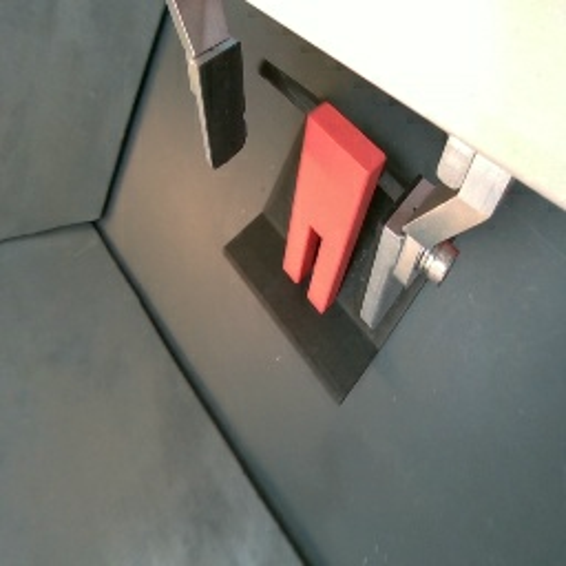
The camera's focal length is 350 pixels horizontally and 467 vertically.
Point 36,87 is at a depth of 33 centimetres.
Point 343,352 appears at a camera distance of 23 centimetres.
From the lens, point 359,120 is about 24 centimetres away.
Comparing point 434,321 with point 348,525, the object at greater depth is point 348,525.
The distance between the lens and point 124,82 is 33 centimetres.
